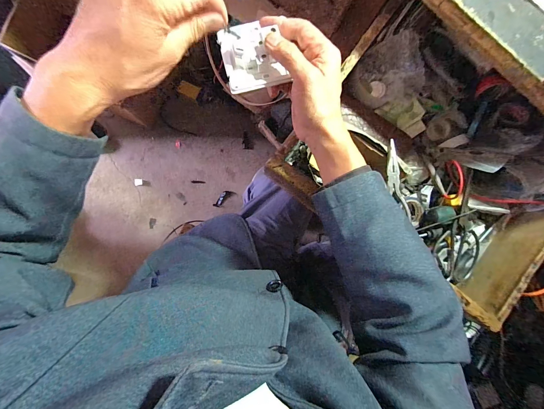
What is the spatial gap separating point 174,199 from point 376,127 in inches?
31.45

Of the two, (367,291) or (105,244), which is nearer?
(367,291)

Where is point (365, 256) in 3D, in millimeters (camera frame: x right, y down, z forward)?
(102, 57, 303)

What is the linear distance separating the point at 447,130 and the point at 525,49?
0.15m

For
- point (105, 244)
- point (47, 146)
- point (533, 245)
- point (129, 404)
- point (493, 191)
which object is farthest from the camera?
point (105, 244)

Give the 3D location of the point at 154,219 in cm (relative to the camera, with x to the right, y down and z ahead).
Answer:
(-42.9, 5.4, 100.6)

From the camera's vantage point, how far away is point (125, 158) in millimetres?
1001

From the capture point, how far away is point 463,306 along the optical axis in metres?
0.38

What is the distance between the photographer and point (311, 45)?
0.30 m

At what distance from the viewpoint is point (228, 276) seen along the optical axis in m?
0.39

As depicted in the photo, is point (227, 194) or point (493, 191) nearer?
point (493, 191)

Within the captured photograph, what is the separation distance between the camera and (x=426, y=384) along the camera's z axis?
9.89 inches

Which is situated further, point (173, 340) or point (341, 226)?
point (341, 226)

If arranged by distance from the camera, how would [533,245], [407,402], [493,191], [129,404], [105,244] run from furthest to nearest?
[105,244] > [493,191] > [533,245] > [407,402] > [129,404]

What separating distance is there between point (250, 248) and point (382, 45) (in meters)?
0.39

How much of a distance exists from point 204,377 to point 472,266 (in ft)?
1.63

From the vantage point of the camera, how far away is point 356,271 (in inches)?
12.42

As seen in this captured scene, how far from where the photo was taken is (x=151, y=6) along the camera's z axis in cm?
19.1

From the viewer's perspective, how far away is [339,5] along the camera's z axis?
40.0cm

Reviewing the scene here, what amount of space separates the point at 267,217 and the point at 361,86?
0.930 feet

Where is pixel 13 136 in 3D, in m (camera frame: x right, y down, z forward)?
(-0.199, -0.053, 0.212)

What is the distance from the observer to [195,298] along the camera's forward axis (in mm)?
256

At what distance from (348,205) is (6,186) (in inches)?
12.24
